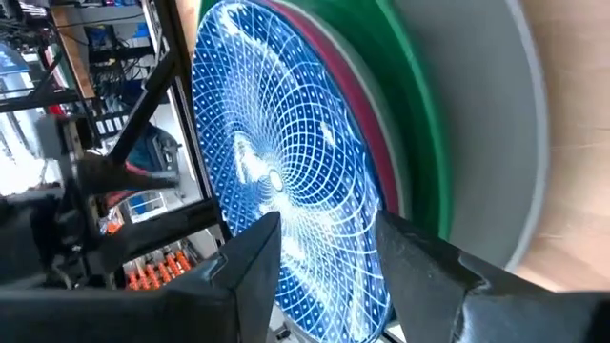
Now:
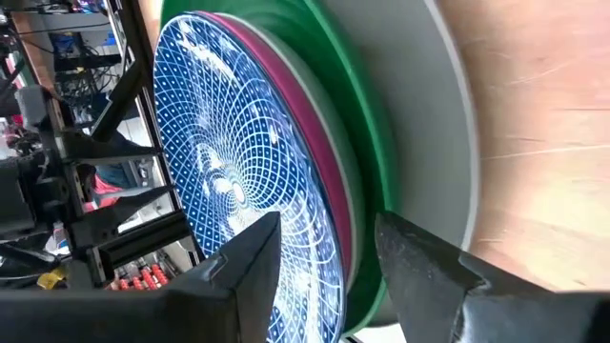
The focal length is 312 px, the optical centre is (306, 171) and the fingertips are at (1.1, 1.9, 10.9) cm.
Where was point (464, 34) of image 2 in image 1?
[539, 12]
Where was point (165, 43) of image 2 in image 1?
[207, 29]
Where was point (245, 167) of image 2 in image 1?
[285, 154]
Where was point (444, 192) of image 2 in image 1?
[502, 184]
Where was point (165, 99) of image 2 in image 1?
[202, 86]
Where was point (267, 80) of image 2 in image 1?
[320, 62]
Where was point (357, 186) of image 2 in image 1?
[407, 175]
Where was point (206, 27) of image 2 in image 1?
[253, 10]
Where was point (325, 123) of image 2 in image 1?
[379, 108]
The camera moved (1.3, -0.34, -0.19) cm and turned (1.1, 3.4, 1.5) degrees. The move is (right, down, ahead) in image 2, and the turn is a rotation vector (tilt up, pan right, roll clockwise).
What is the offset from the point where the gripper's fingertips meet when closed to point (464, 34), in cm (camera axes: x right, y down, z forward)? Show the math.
In image 1: (539, 12)
Lens distortion: small
With the camera's turn undone = (539, 12) rotated by (-1.1, -3.4, -1.5) degrees = (505, 20)
Parallax in x = 505 - 464 = 41 px
Pixels from centre = 505 - 306 = 199 px
Depth = (focal length × move right - pixels from centre × move ahead) / parallax = (312 × 1.3 - 199 × (-0.19)) / 41 = (405.6 - (-37.81)) / 41 = 443.41 / 41 = 10.8 cm
Right of the camera = (x - centre x) × depth / focal length = (464 - 306) × 10.8 / 312 = 5.5 cm
Down from the camera = (y - centre y) × depth / focal length = (34 - 171) × 10.8 / 312 = -4.7 cm
From the fingertips = (right, down, depth) - fingertips = (5.5, -4.7, 10.8) - (1.1, 1.9, 10.9) = (4.4, -6.6, -0.1) cm
Between the fingers? no
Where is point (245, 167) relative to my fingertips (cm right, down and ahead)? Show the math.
In image 1: (285, 154)
Lens distortion: small
With the camera's turn undone = (285, 154) rotated by (-1.1, -3.4, -1.5) degrees = (266, 161)
Parallax in x = 266 - 245 = 21 px
Pixels from centre = 266 - 306 = -40 px
Depth = (focal length × move right - pixels from centre × move ahead) / parallax = (312 × 1.3 - (-40) × (-0.19)) / 21 = (405.6 - 7.6) / 21 = 398 / 21 = 19.0 cm
Right of the camera = (x - centre x) × depth / focal length = (245 - 306) × 19.0 / 312 = -3.7 cm
Down from the camera = (y - centre y) × depth / focal length = (167 - 171) × 19.0 / 312 = -0.2 cm
From the fingertips = (right, down, depth) - fingertips = (-3.7, -0.2, 19.0) - (1.1, 1.9, 10.9) = (-4.8, -2.1, 8.1) cm
Between the fingers? no
